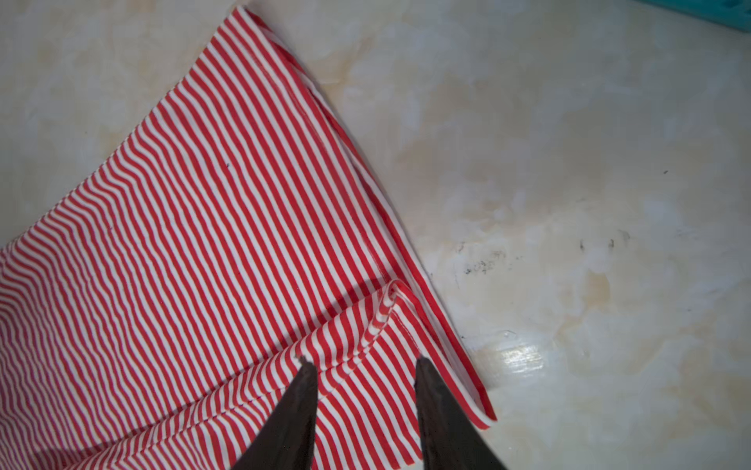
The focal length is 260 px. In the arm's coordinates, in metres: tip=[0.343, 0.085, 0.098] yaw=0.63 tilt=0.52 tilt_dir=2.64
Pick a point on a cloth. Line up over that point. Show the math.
Cloth: pixel (386, 310)
Going straight down, the gripper lands at: (391, 308)
Gap right in the picture: about -0.003 m
Gap up in the picture: about 0.000 m
Picture right, in the arm's axes = (cos(yaw), sin(yaw)) = (cos(0.63), sin(0.63)) = (0.808, 0.589)
Picture up, in the arm's axes = (-sin(yaw), cos(yaw)) = (-0.589, 0.808)
Move = gap right * picture right + gap up * picture up = -0.003 * (0.808, 0.589) + 0.000 * (-0.589, 0.808) = (-0.002, -0.002) m
Target = tip + move = (0.343, 0.085) + (-0.002, -0.002) = (0.341, 0.083) m
Length of the move = sqrt((-0.002)^2 + (-0.002)^2) = 0.003 m
Lined up before the move (within 0.02 m)? 0.003 < 0.02, so yes
